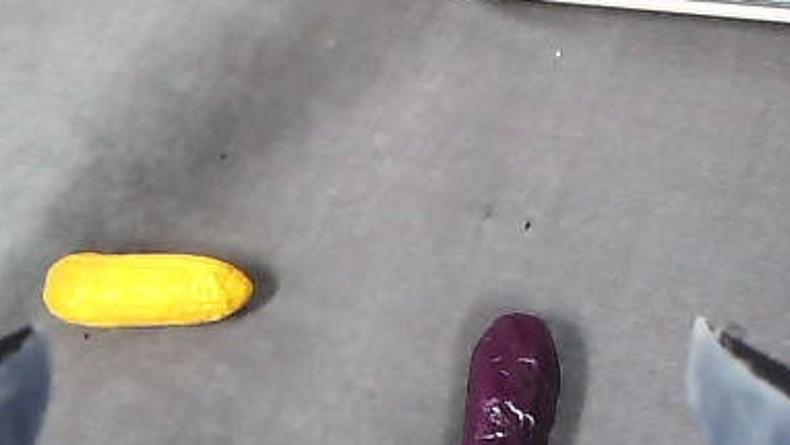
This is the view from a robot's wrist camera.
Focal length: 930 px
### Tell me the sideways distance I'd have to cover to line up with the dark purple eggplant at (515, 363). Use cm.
right: 6.1

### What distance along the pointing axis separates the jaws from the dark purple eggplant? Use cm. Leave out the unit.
24.7

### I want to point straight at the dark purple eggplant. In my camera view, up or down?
down

